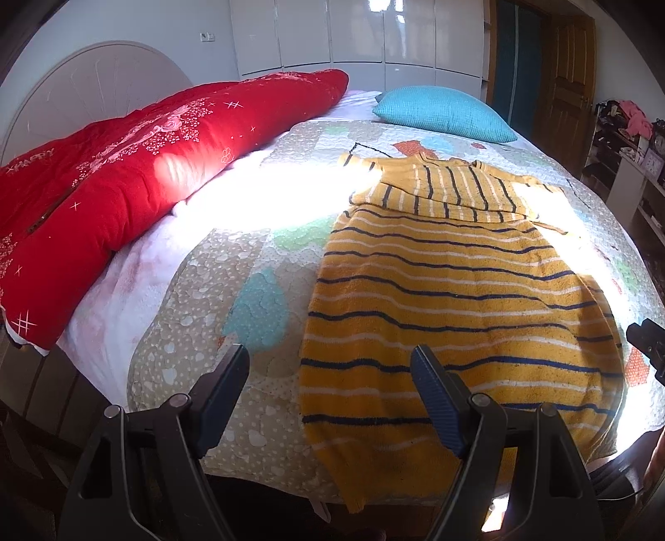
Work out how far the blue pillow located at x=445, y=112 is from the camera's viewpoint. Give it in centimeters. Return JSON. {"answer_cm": 53.7}
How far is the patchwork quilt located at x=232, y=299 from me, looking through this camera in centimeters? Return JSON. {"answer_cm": 23.3}
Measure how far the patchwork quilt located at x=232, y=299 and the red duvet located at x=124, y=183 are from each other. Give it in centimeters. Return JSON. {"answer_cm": 27.4}
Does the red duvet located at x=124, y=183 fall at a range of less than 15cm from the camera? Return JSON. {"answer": false}
